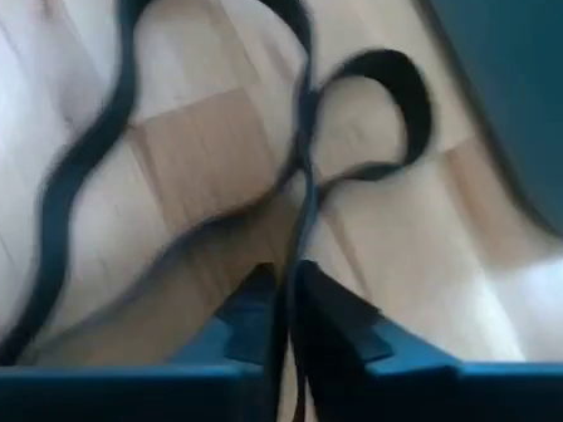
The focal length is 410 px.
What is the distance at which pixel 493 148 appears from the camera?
153 millimetres

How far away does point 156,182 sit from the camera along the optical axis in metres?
0.106

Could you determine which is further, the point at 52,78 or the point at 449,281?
the point at 449,281

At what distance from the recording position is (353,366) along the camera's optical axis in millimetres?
64

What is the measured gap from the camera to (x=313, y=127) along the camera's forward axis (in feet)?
0.416

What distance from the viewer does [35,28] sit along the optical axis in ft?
0.331

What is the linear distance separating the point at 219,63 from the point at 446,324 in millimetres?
107

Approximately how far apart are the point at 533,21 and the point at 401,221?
66 millimetres

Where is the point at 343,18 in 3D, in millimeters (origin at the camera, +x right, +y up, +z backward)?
(21, 65, -139)

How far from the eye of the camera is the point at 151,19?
0.371ft

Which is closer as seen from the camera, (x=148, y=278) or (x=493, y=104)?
(x=148, y=278)

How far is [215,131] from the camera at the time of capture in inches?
4.52

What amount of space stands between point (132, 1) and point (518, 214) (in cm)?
14.6

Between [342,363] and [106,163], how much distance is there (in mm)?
75

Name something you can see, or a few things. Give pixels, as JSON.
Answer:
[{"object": "black rubber band", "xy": [298, 235]}]

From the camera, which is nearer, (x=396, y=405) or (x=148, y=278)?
(x=396, y=405)

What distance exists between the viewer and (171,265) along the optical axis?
10.4cm

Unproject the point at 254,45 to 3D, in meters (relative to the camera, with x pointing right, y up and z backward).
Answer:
(-0.008, 0.051, -0.124)
